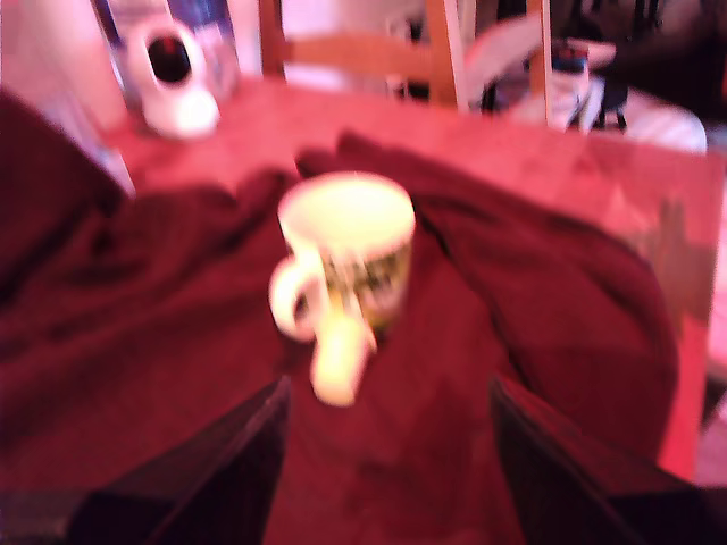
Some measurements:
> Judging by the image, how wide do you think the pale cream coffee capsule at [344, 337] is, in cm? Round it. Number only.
3
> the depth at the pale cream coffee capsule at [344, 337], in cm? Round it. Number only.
30
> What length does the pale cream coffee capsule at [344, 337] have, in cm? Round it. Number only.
5
